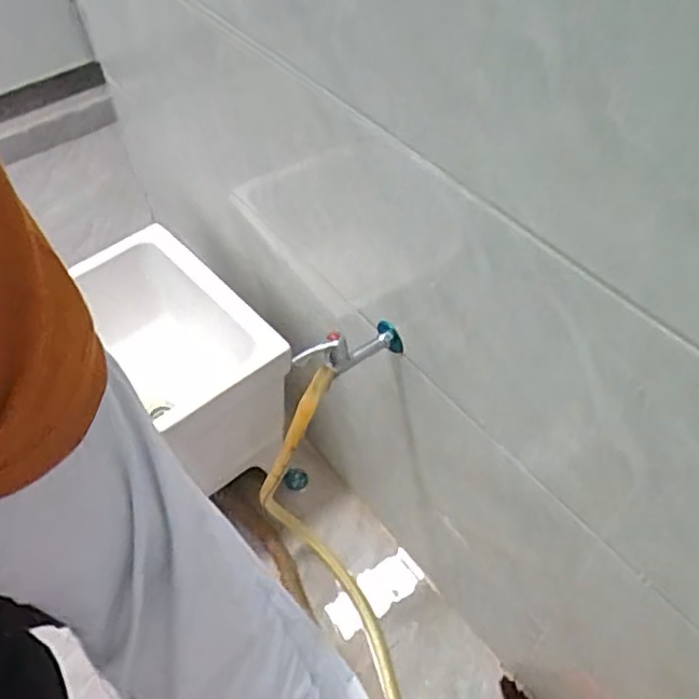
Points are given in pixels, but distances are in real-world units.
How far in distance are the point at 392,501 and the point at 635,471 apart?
71.8 centimetres

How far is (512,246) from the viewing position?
582 mm

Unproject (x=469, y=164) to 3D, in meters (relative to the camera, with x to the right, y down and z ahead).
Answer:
(0.116, -0.179, 0.654)

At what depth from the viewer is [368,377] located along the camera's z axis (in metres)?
1.05

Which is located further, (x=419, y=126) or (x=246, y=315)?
(x=246, y=315)

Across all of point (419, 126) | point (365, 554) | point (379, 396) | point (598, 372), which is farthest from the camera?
point (365, 554)

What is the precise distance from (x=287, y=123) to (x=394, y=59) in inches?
14.06

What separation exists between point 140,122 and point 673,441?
3.914 feet

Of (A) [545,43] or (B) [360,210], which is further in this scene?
(B) [360,210]

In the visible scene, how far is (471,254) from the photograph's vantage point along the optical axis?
67.6cm

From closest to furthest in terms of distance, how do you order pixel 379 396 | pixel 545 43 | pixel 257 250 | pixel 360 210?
pixel 545 43
pixel 360 210
pixel 379 396
pixel 257 250

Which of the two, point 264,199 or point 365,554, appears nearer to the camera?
point 264,199

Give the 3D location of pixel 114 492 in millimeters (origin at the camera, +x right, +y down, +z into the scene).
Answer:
(-90, 55, 260)

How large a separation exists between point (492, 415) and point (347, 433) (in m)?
0.50

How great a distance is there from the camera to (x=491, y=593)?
1167 mm

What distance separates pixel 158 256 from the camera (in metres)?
1.23

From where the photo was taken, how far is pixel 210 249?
1.41m

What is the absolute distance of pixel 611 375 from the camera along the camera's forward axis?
577mm

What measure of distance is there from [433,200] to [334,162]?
20.6 centimetres

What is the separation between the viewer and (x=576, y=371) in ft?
2.03

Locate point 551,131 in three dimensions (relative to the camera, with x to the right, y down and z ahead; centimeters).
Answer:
(15.9, -17.1, 53.1)

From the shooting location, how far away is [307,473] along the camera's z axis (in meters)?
1.40

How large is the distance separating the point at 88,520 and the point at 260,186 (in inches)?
36.20
